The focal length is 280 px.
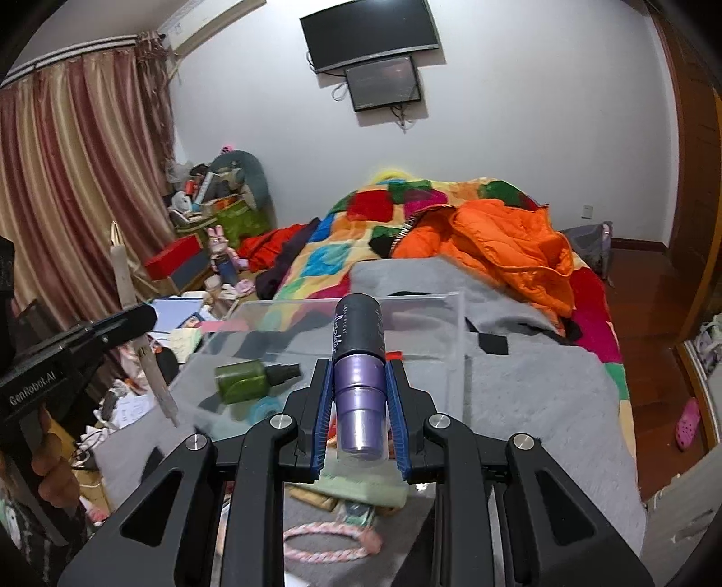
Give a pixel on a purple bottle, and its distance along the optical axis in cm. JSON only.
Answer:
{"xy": [360, 361], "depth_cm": 11.6}

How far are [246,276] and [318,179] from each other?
894 mm

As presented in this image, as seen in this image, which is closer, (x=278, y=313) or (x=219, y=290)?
(x=278, y=313)

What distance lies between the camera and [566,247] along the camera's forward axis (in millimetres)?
402

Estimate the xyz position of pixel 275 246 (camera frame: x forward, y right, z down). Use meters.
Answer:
(1.252, -0.375, -0.250)

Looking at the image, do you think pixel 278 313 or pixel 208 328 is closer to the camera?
pixel 278 313

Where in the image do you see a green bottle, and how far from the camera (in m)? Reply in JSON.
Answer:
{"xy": [246, 377], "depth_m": 0.262}

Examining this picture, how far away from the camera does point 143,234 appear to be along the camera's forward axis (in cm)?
147.9

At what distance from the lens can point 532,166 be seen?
1295 mm

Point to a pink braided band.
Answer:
[332,540]

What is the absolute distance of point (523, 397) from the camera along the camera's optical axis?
0.664ft

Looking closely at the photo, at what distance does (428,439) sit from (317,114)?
1.855 meters

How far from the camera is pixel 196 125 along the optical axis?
1615 millimetres

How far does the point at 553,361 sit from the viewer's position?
226mm

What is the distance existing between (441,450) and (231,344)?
0.296 meters

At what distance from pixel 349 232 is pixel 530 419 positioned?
2.317 feet

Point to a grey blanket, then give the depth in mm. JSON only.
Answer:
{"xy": [533, 384], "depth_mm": 210}

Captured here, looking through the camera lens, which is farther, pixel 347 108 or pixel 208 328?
pixel 347 108

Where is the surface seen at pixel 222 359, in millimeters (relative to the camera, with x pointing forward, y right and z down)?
(303, -159, 71)

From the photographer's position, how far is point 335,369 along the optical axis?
12.0 centimetres

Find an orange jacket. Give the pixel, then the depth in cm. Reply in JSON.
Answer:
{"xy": [506, 244], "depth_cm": 41.9}

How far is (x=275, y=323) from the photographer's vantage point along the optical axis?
0.330 meters
